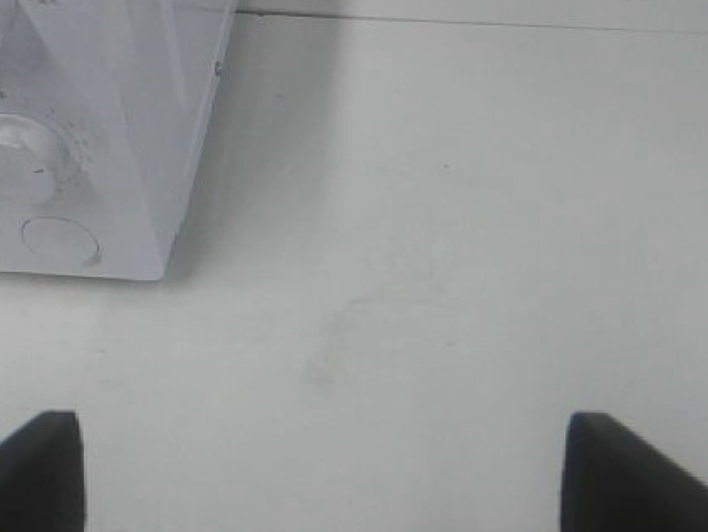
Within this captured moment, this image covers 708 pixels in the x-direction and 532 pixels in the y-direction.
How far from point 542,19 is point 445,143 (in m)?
0.15

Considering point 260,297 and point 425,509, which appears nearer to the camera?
point 425,509

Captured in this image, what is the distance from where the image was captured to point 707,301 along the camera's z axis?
0.45m

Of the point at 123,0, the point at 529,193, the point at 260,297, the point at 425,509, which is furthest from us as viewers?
the point at 529,193

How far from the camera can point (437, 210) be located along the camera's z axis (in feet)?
1.59

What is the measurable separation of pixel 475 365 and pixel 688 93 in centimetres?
26.1

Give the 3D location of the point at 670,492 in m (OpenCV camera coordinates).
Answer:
(0.035, 0.025, 0.096)

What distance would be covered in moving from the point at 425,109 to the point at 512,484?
0.821 feet

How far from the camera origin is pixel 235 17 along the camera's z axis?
58.5 cm

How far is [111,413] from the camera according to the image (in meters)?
0.40

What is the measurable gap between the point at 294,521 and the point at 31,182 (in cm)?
18.3

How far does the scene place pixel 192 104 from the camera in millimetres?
447

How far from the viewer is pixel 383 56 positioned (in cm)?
56.5

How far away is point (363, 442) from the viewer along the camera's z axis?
0.39 metres

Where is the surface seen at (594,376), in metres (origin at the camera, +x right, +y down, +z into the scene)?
(0.119, 0.055, 0.421)

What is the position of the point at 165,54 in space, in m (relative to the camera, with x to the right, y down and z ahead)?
(-0.088, -0.099, 0.388)

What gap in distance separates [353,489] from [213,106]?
0.877 feet

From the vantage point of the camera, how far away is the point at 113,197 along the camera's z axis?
373mm

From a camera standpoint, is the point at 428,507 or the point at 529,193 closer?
the point at 428,507

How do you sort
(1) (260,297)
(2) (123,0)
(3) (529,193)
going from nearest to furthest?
(2) (123,0) → (1) (260,297) → (3) (529,193)

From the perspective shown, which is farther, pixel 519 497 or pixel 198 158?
pixel 198 158

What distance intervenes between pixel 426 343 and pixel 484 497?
3.26 inches

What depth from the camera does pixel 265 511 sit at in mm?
371
